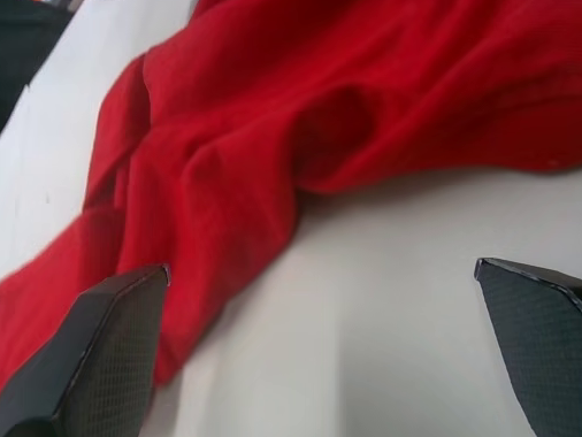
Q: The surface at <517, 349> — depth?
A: 8.4 centimetres
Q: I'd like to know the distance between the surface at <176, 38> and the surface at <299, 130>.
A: 9.1 centimetres
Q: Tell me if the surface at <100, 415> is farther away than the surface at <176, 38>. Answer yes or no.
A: No
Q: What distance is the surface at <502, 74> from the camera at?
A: 10.2 centimetres
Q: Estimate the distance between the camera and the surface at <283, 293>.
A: 13.8 centimetres
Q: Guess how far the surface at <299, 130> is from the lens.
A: 12.0 centimetres
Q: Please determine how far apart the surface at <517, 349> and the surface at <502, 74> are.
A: 5.9 centimetres
